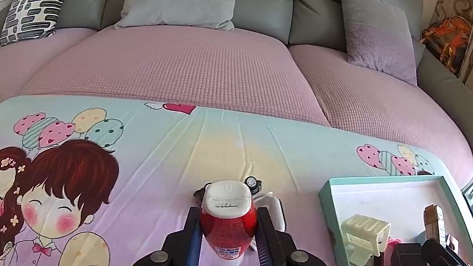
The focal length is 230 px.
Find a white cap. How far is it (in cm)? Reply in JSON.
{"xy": [228, 197], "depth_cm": 11.3}
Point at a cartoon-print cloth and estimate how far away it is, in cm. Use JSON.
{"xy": [153, 161], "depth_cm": 27.3}
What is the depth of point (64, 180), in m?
0.23
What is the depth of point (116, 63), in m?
0.45
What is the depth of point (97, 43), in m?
0.53
